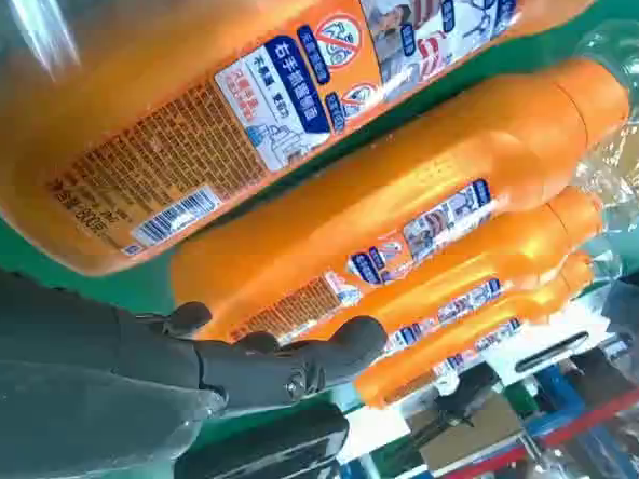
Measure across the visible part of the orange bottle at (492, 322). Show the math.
Real size ≈ 26.0 cm
Endpoints: (361, 396), (590, 267)
Size in pixels = √((590 − 361)² + (396 − 267)²) = 263 px
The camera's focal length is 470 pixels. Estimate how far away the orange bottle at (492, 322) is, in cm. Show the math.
Distance = focal length × real size ÷ size in pixels = 470 × 26.0 ÷ 263 = 46.5 cm
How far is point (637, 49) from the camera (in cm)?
23.8
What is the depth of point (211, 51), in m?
0.134
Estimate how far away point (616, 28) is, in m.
0.246
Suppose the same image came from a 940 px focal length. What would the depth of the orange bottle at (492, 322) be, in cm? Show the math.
Distance = focal length × real size ÷ size in pixels = 940 × 26.0 ÷ 263 = 92.9 cm
